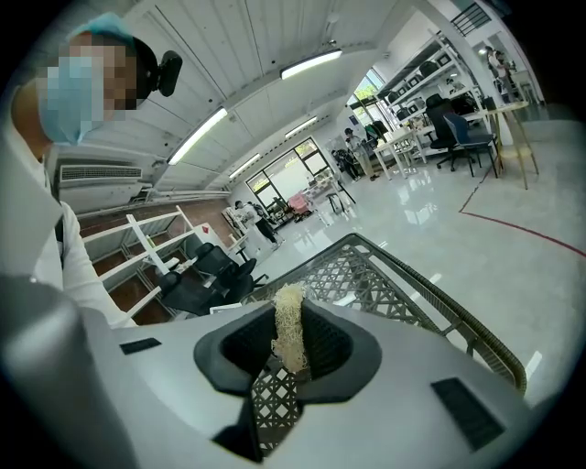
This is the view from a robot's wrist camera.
### In this picture, how far from the camera is point (341, 164)?
(A) 6.92 m
(B) 4.46 m
(B) 4.46 m

### Pick the farther one: point (325, 179) or point (343, 239).
(A) point (343, 239)
(B) point (325, 179)
(B) point (325, 179)

### Does point (244, 194) lie farther from the camera than point (276, 124)?
(A) Yes
(B) No
(A) Yes

### Camera distance of point (172, 170)?
(A) 2.30 m
(B) 4.08 m
(A) 2.30 m

### what is distance between point (341, 164) and point (172, 170)
(A) 2.31 m
(B) 4.96 m
(C) 22.91 m
(D) 10.67 m
(B) 4.96 m

### Please tell me the depth of point (213, 130) as seen from the camera.
(A) 1.05 m
(B) 2.16 m
(C) 4.45 m
(D) 9.18 m
(B) 2.16 m

### Give me the direct distance from point (244, 194) to point (276, 124).
(A) 0.84 m
(B) 4.48 m
(C) 1.47 m
(D) 2.56 m
(D) 2.56 m

